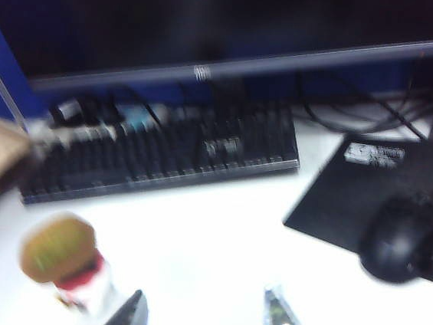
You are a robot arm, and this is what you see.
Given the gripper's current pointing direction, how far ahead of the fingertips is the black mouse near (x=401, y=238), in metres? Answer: Close to 0.187m.
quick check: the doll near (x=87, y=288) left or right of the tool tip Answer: Pretty sure it's left.
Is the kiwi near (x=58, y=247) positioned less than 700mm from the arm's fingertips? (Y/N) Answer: Y.
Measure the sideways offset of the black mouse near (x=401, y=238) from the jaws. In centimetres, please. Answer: Something like 16.3cm right.
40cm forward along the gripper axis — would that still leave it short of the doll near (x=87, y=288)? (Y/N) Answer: N.
